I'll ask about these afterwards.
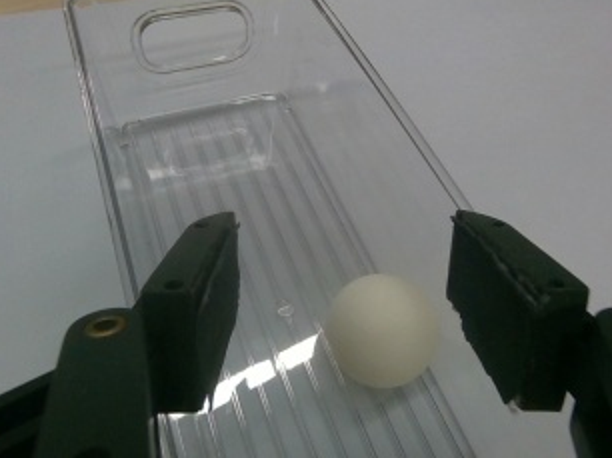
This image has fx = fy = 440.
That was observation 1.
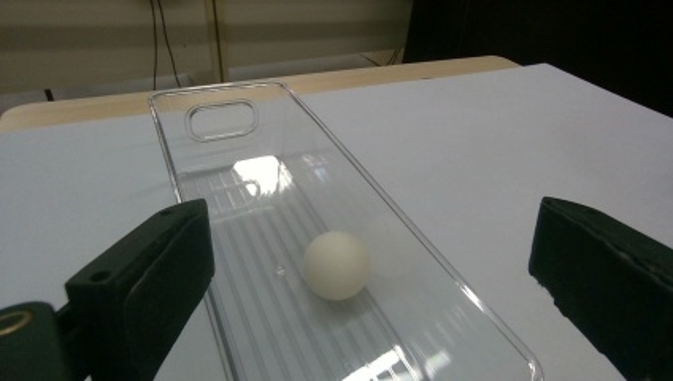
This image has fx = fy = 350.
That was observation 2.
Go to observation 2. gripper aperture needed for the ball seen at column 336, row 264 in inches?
About 1.5 in across.
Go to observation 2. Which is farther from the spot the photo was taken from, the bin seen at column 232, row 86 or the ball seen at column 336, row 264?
The bin sits farther back.
